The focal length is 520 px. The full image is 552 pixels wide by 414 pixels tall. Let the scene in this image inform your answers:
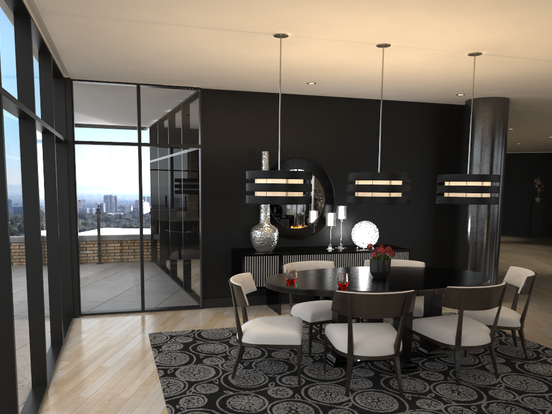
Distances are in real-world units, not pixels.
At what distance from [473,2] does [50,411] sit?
3905 millimetres

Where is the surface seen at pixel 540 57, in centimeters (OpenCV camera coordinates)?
(238, -134, 484)

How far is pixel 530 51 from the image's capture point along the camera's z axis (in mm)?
4641

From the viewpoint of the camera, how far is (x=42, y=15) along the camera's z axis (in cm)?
375

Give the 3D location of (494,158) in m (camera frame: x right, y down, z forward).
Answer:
(2.86, -0.62, 6.92)

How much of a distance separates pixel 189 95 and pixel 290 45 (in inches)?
86.7

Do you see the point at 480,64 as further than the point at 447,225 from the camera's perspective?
No

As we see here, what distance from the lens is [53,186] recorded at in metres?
4.79

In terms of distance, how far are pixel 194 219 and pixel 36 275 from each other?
281 cm

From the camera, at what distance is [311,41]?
173 inches

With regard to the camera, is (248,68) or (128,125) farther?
(128,125)

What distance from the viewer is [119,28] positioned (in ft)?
13.3

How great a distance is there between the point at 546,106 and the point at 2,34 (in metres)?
7.14

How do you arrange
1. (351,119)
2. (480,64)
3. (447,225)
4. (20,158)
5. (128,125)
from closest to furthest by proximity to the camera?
(20,158) → (480,64) → (128,125) → (351,119) → (447,225)

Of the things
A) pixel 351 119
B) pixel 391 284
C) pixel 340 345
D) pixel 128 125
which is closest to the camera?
pixel 340 345

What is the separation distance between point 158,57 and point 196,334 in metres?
2.75

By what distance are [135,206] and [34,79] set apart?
7.61 ft

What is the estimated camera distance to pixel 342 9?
3.60 meters

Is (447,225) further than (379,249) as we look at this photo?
Yes

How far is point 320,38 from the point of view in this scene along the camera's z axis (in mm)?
4281

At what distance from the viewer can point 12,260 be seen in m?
3.03

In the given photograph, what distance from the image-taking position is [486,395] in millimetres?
3797

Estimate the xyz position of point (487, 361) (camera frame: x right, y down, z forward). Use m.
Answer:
(1.90, 1.38, 4.58)
